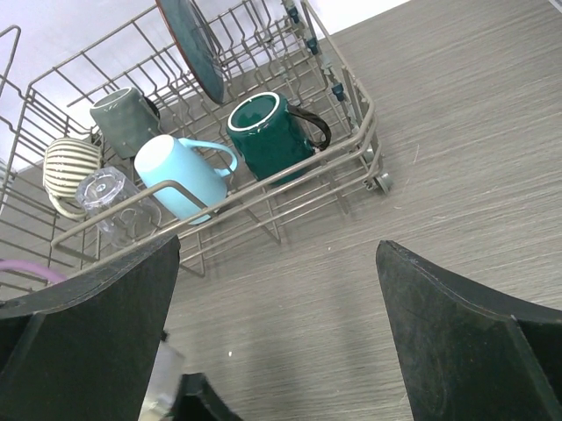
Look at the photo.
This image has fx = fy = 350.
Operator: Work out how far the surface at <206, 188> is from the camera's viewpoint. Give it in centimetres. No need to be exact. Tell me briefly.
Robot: About 43 cm.
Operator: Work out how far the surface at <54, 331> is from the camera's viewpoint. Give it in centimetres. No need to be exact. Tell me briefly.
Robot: 7 cm from the camera.
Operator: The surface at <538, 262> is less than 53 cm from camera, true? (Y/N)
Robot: Y.
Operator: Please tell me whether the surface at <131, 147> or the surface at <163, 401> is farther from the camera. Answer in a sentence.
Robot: My answer is the surface at <131, 147>.
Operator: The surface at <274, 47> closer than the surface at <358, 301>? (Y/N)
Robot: N.
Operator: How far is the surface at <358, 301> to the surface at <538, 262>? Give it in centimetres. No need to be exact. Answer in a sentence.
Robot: The distance is about 18 cm.
